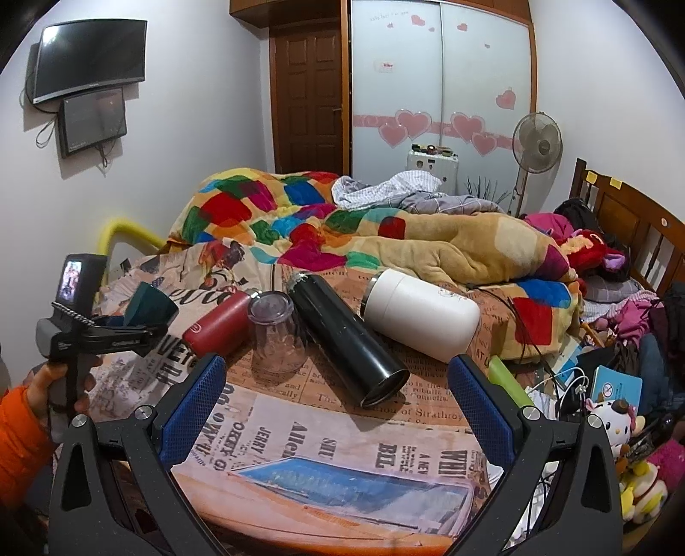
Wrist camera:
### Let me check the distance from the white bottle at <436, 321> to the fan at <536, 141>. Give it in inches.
65.6 inches

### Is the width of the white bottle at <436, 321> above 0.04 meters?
Yep

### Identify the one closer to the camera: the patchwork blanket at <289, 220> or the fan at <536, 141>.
The patchwork blanket

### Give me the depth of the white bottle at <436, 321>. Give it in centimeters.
27.6 centimeters

